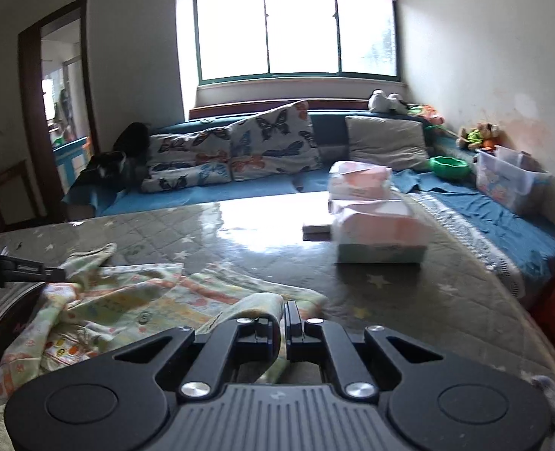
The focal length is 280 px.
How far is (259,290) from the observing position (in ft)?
1.015

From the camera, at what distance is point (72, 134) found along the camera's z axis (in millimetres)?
3223

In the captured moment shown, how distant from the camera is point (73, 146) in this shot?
2718mm

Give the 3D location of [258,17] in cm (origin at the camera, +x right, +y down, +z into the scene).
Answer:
(-18.3, -206.1, 220.6)

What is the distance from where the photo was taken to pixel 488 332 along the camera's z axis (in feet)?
0.712

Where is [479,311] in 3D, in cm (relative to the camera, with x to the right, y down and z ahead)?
(23.0, 9.5, 24.5)

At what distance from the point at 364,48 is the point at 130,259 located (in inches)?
117.56

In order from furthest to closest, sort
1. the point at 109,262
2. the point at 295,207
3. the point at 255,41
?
the point at 255,41
the point at 295,207
the point at 109,262

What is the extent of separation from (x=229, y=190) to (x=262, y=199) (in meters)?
1.054

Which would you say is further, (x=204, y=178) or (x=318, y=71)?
(x=318, y=71)

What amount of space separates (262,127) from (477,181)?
1.419m

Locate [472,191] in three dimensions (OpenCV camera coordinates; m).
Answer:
(1.131, -0.214, 1.335)

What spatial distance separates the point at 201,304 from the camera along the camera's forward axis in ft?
0.950

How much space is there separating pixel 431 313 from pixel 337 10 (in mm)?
3037

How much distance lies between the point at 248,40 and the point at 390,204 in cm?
271.7

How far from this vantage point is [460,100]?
1.678 metres

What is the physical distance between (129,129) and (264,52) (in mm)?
1543

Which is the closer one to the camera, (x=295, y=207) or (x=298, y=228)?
(x=298, y=228)

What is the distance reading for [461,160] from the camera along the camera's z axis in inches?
61.28

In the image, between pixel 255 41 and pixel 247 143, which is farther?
pixel 255 41

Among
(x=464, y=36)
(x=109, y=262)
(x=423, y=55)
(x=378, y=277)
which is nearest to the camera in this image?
(x=378, y=277)

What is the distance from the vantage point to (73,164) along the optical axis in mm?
2782

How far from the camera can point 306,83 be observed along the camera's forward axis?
2.417 metres
